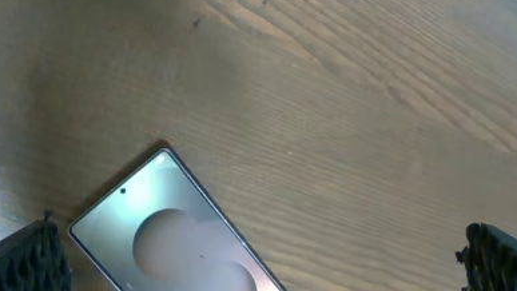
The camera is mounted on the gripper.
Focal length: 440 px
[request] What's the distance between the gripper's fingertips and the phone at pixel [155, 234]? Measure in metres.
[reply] I estimate 0.217 m.
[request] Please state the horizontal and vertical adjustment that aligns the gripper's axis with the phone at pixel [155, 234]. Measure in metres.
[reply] The gripper should go 0.079 m to the left and 0.138 m down.
